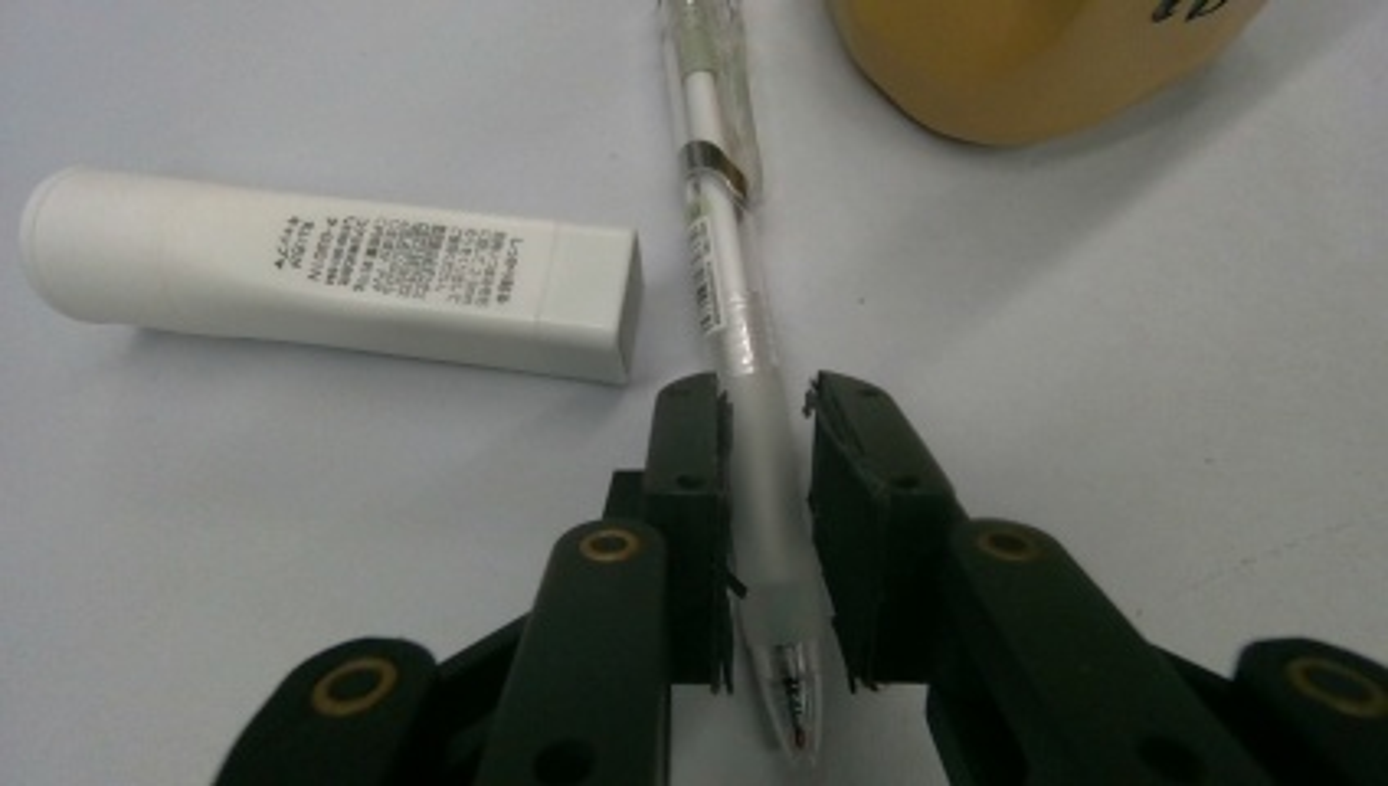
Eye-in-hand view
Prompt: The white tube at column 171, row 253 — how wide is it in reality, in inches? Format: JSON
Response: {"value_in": 0.9}

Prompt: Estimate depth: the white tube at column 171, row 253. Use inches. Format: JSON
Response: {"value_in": 4.0}

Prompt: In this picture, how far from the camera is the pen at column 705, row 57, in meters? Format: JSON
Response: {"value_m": 0.131}

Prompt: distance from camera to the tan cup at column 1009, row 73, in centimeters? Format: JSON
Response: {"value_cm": 10.9}

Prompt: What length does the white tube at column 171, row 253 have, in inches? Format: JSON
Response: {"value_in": 3.5}

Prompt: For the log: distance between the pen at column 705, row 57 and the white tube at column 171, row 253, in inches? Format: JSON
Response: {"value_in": 3.7}

